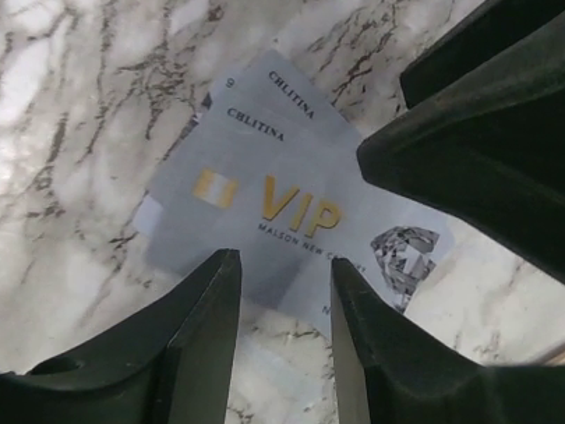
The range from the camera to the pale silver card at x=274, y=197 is 16.4 cm.
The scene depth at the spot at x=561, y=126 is 8.9 cm.
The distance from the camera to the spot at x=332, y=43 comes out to 16.2 cm.
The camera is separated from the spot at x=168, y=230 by 15.7 cm.
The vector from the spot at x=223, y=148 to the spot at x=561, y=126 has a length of 9.3 cm.
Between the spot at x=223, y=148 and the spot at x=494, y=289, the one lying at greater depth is the spot at x=494, y=289.
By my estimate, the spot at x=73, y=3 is 14.1 cm from the camera.
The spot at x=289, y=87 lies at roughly 15.9 cm from the camera.
